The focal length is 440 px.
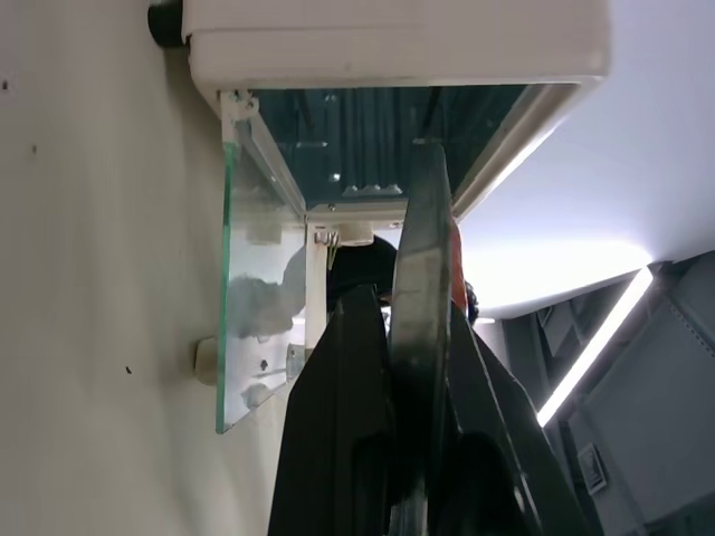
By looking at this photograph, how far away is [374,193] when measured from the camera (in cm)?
44.6

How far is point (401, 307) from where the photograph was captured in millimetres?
71

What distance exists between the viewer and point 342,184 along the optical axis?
1.390 ft

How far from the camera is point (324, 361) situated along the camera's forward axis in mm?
70

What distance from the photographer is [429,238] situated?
0.241ft

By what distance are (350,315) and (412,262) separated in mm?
16

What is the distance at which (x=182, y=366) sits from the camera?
0.205m

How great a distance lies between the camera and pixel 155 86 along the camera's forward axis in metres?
0.181

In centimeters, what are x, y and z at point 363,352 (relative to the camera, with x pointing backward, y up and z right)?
(-7.0, -1.3, 0.1)

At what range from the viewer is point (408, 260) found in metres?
0.073

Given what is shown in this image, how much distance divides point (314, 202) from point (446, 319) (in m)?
0.389

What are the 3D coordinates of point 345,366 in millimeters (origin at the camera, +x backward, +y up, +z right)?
(-67, -15, -2)

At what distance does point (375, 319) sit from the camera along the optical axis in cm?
7.8

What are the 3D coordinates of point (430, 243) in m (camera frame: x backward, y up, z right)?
(-0.072, 0.004, 0.012)
